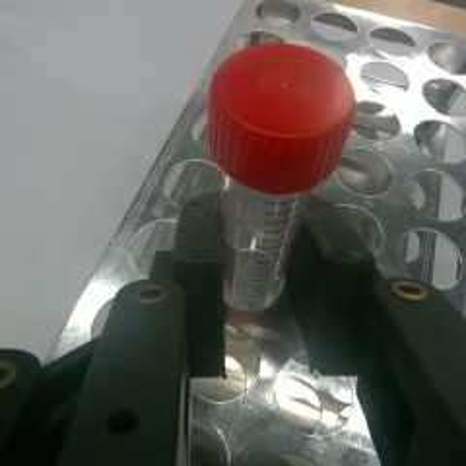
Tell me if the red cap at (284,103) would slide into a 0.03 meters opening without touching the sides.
Yes.
